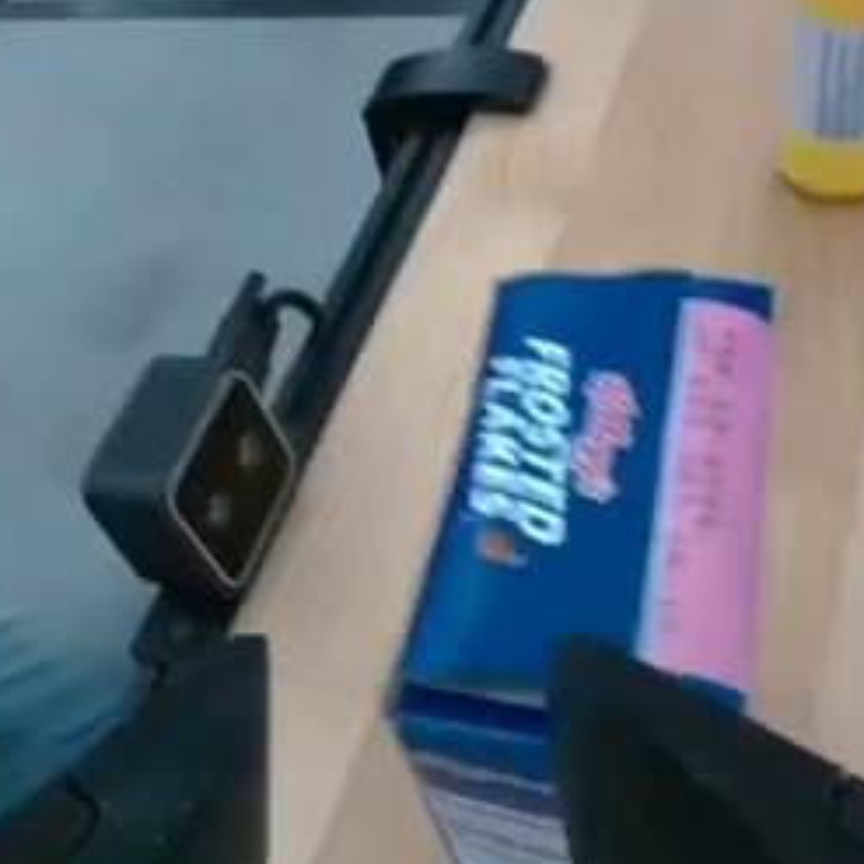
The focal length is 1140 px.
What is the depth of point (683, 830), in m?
0.076
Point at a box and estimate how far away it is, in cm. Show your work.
Pixel: (592, 606)
Edge pixels: (426, 564), (754, 649)
Span in the image = √((754 - 426)² + (649 - 564)²) = 339 px
Actual span ≈ 3.9 cm
Distance = focal length × actual span / span in the image = 1140 × 3.9 / 339 = 13.1 cm
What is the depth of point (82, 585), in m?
0.652
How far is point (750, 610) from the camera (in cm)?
12.9
